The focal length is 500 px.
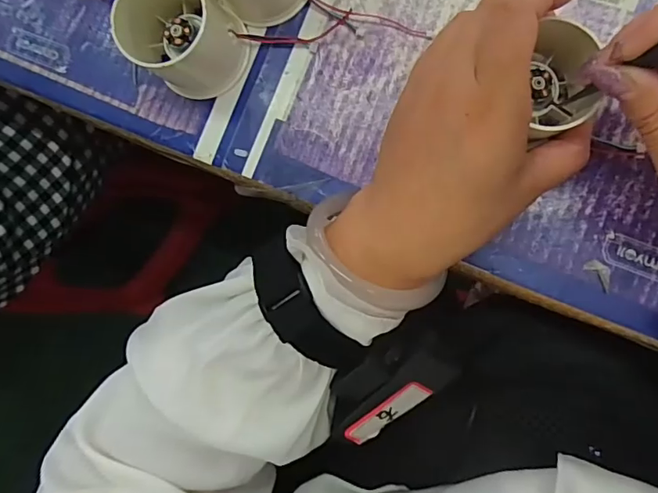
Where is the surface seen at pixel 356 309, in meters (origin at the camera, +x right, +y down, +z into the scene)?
(0.013, 0.026, 0.222)

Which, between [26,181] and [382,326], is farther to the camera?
[26,181]

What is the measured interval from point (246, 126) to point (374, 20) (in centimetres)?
9.5

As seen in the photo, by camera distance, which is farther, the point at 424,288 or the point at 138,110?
the point at 138,110

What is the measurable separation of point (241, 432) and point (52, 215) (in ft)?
1.287

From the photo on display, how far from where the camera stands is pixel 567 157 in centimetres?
22.6

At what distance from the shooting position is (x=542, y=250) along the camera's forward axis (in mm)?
257

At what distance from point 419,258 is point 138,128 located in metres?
0.188

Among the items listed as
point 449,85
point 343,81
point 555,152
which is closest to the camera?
point 449,85

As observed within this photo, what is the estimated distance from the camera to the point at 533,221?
258mm

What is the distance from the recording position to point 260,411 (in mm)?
250

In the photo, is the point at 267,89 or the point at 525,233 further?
the point at 267,89

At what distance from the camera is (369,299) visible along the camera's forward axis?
222 millimetres

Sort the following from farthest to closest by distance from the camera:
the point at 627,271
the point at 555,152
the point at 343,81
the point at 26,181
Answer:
the point at 26,181
the point at 343,81
the point at 627,271
the point at 555,152

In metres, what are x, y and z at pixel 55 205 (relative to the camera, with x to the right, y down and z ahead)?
(-0.275, -0.045, 0.529)

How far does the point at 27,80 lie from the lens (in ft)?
1.031

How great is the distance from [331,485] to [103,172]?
0.431 m

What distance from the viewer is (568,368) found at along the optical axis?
29.1 cm

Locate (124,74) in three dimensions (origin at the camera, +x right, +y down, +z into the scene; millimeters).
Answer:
(-122, -104, 302)

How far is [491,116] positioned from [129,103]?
21.8 centimetres

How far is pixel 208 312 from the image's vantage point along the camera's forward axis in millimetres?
266

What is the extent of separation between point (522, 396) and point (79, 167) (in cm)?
47.7

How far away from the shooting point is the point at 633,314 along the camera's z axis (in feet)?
0.816
